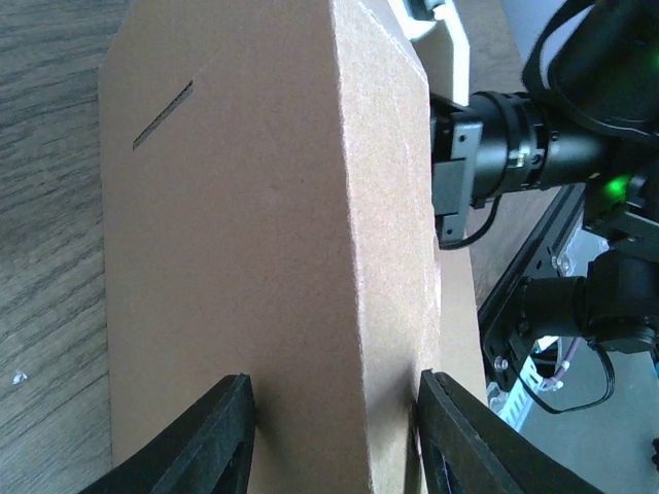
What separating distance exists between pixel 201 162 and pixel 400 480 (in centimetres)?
9.4

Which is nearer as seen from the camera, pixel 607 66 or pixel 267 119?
pixel 267 119

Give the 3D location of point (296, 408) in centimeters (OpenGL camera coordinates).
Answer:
(-0.8, -3.3, -8.3)

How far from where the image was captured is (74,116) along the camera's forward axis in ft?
0.681

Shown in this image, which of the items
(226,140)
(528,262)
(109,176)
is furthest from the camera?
(528,262)

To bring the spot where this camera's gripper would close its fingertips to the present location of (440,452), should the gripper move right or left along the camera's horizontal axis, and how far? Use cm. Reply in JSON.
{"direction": "right", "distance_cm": 2.1}

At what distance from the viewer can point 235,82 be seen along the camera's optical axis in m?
0.098

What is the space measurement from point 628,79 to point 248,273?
179mm

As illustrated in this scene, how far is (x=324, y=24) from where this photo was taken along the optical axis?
77mm

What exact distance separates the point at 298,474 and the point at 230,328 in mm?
38

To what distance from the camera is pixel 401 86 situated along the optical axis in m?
0.101

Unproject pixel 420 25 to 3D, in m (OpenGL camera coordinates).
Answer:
(0.037, 0.097, -0.172)

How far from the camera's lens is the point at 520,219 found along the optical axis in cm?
48.8

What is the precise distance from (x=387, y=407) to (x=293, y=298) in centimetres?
2.8

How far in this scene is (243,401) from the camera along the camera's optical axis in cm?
8.8

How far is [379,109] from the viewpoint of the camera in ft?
0.288

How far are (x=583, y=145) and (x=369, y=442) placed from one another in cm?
21.0

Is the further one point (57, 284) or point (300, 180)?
point (57, 284)

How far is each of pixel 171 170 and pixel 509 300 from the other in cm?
38.8

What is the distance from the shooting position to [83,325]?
198mm

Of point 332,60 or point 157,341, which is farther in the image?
point 157,341

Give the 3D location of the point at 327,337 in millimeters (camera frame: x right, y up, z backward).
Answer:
(-1, -16, -77)

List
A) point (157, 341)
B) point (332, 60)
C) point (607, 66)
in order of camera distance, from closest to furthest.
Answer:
point (332, 60), point (157, 341), point (607, 66)

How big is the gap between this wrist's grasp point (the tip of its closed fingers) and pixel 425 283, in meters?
0.036

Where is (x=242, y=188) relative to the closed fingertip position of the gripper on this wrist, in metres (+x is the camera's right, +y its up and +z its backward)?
(-0.023, 0.050, -0.002)

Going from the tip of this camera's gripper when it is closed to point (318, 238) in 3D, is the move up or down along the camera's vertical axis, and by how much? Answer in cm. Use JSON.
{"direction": "up", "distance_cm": 3.7}

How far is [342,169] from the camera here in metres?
0.073
